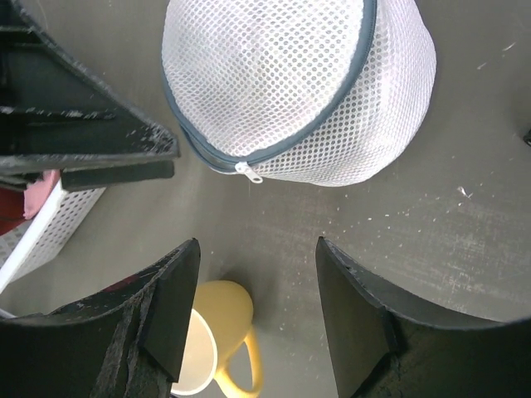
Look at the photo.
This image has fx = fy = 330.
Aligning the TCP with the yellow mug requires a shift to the left.
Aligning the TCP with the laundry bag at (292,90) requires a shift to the right.
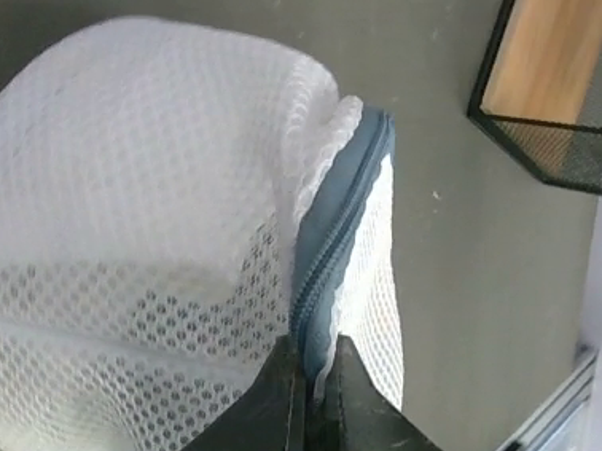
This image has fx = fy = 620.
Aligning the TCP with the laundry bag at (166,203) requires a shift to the left.
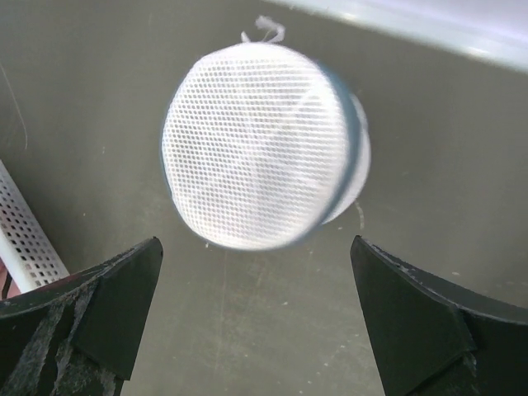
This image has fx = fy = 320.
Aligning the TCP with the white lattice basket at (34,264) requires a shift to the left.
